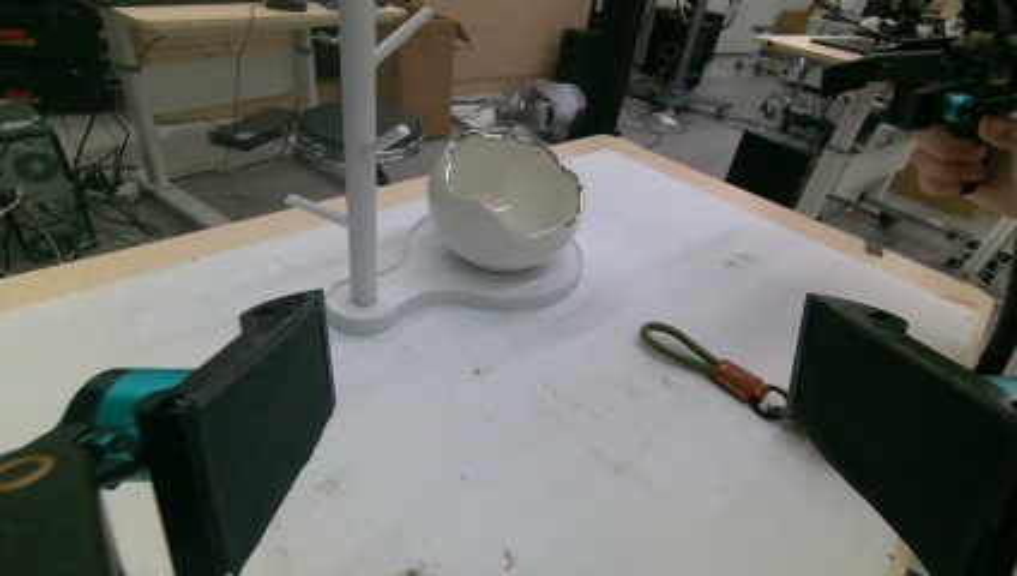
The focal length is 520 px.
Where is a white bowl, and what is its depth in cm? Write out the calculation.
Position in the image: (502, 188)
Opposite edges: (430, 201), (581, 201)
Span in pixels = 581 - 430 = 151 px
Actual span: about 13.2 cm
Distance from the camera = focal length * actual span / span in pixels = 520 * 13.2 / 151 = 45.5 cm
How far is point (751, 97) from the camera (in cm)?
401.3
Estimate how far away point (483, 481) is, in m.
0.308
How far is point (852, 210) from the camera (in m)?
2.437
